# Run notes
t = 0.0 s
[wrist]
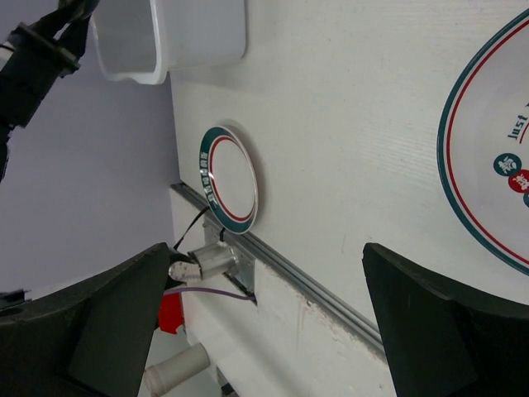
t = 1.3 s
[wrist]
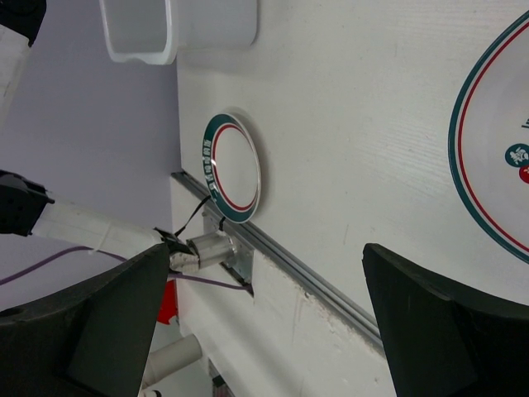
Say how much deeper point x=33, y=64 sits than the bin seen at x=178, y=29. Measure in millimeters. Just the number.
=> 228
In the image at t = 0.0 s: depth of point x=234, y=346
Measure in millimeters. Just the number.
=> 806
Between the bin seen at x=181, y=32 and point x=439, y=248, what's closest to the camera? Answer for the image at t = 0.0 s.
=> point x=439, y=248
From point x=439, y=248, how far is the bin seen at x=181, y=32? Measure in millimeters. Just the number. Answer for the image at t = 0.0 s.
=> 380
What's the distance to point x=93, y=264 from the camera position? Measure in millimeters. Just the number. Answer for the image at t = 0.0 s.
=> 832
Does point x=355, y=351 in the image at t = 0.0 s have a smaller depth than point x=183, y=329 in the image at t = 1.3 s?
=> yep
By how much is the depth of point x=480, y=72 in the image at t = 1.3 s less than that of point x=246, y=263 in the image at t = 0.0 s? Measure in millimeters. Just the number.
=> 388
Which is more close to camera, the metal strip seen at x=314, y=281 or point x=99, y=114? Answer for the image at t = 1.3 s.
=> metal strip seen at x=314, y=281
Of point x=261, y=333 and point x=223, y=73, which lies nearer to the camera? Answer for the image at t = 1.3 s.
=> point x=223, y=73
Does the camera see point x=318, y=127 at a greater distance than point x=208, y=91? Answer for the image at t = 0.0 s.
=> nope
